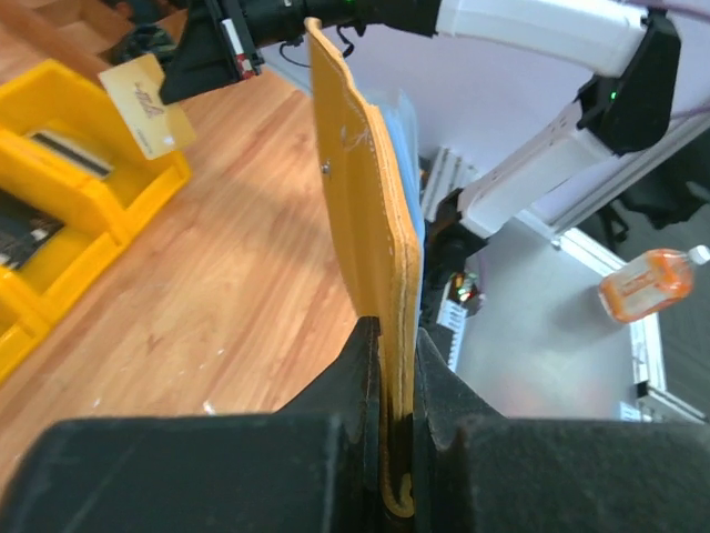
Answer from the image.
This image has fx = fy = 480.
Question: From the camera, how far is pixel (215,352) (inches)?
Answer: 21.6 inches

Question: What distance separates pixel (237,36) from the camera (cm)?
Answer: 42.9 centimeters

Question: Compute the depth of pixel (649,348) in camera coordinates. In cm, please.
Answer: 90.8 centimeters

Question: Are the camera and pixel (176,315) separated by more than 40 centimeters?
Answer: yep

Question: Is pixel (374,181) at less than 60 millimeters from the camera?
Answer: nope

